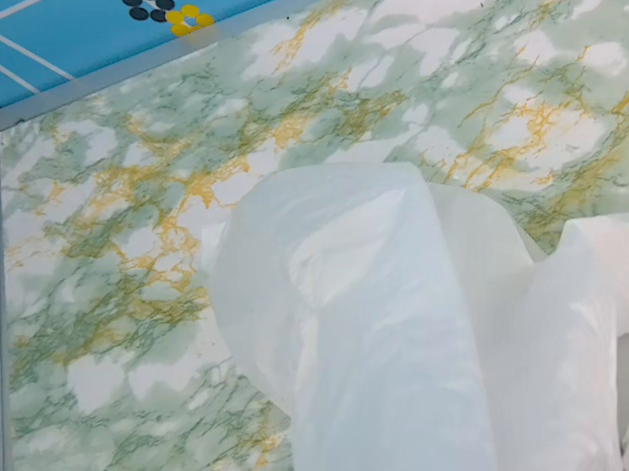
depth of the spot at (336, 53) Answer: 18.9 in
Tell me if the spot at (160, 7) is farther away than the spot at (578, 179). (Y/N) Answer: Y
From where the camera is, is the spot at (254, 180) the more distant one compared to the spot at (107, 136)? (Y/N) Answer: N
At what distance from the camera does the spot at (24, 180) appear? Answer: 22.6 in
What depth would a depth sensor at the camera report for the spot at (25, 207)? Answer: 22.3 in
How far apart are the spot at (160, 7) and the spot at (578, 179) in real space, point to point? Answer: 15.3 in
